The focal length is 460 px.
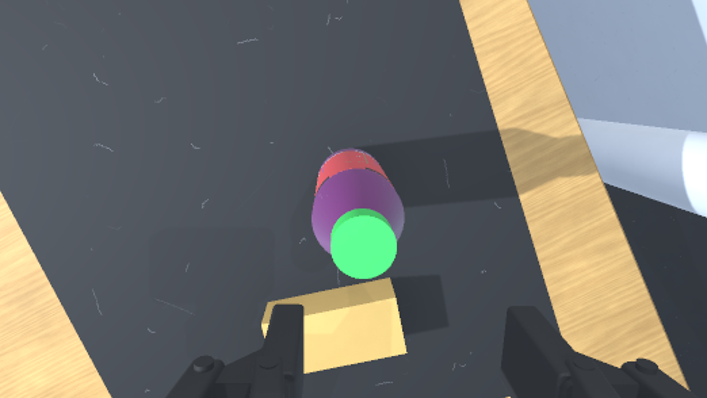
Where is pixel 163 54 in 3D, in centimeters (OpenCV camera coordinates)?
(-14.1, -10.7, 33.7)

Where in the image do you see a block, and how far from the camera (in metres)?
(348, 325), 0.352 metres

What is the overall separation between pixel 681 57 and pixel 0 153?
2.839 feet

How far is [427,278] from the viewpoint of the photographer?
38.6 cm

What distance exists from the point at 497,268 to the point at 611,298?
102mm

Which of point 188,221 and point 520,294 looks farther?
point 520,294

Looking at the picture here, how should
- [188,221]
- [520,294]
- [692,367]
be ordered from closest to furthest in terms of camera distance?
1. [188,221]
2. [520,294]
3. [692,367]

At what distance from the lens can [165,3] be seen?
328 mm

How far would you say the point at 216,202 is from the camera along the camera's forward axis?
14.33 inches

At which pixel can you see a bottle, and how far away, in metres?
[360,228], 0.209 metres

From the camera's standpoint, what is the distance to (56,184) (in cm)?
35.5

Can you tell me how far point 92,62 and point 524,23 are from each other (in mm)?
321

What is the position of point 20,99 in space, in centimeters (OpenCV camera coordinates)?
(-24.9, -7.5, 33.9)

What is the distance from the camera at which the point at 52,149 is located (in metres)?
0.349

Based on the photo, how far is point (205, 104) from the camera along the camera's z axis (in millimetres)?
346

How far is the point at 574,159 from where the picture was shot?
369 mm

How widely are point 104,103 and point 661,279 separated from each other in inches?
56.53

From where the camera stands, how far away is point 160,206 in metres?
0.363
